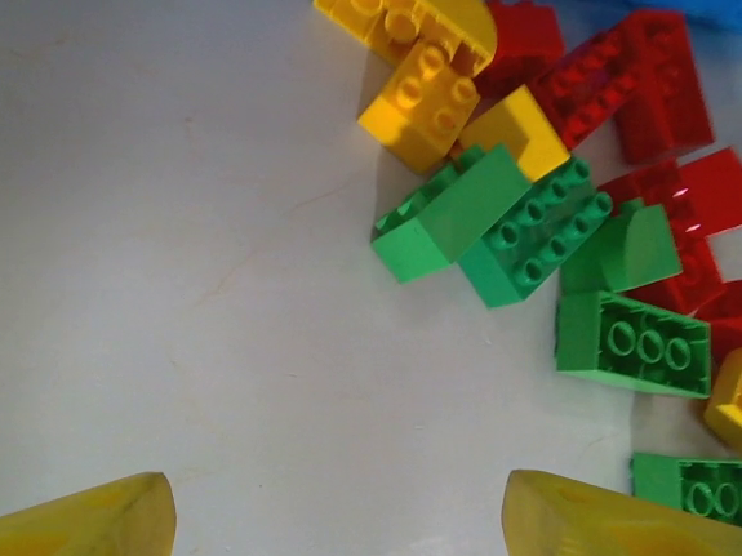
Question: If a laser pointer held at the yellow lego seen at (422,109) put its dot on the green brick seen at (617,341), in which direction across the image was it shining, right or left?
Answer: Right.

Question: If the picture were flipped upside down, would the green brick seen at (617,341) be above the yellow lego seen at (422,109)?
Answer: Yes.

Question: If a pointer landed on the green brick seen at (617,341) when it was meant for the yellow lego seen at (422,109), which direction would correct it, left or right?
Answer: Left.

Question: Which of the yellow lego seen at (422,109) or the green brick seen at (617,341) sits with a smaller gap to the image's lower border?
Answer: The green brick.

